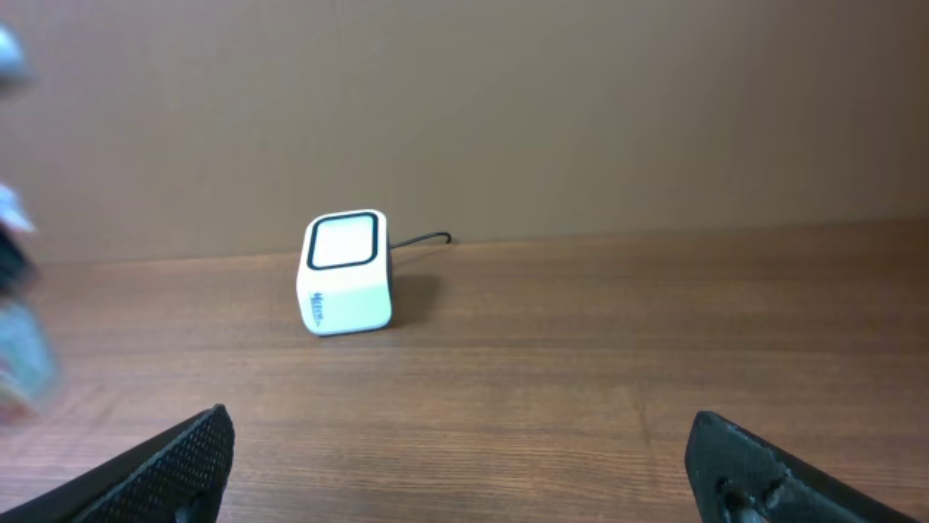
The width of the white scanner is 9.1 cm.
